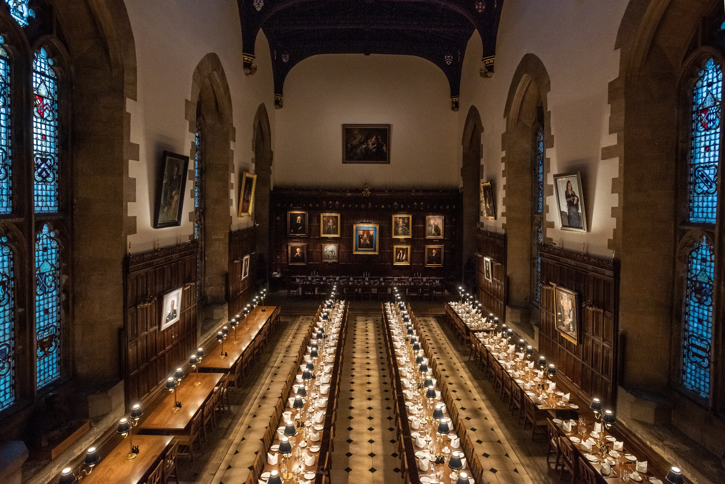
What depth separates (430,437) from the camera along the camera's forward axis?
18.6 feet

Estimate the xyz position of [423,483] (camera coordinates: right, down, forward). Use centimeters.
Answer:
(70, 277, 474)

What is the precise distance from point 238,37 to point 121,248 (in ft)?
28.1

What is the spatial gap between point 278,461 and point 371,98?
1607 centimetres

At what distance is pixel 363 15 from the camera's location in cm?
1470

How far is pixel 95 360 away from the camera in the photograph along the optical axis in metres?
6.56

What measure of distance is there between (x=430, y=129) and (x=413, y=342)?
12.2 metres

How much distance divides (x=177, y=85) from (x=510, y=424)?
9136 mm

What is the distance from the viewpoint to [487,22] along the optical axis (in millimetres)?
12570

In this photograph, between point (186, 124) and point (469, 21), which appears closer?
point (186, 124)

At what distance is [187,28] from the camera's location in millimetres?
8773

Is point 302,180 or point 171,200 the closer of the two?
point 171,200

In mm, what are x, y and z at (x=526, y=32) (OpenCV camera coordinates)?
(4130, -5277, 10438)

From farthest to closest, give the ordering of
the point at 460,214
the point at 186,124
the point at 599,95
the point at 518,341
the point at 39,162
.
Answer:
the point at 460,214 > the point at 518,341 > the point at 186,124 > the point at 599,95 > the point at 39,162

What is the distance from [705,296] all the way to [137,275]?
8.78 metres

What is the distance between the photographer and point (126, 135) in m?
6.62

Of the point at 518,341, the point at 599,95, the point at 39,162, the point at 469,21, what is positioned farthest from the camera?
the point at 469,21

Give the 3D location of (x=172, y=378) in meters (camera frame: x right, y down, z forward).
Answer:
(-2.90, 2.09, 6.33)

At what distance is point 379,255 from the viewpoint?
1783cm

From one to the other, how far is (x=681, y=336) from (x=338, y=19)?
547 inches

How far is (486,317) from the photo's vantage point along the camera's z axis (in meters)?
12.3

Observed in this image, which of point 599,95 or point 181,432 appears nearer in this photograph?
point 181,432

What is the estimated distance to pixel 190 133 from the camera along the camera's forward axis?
9297 mm
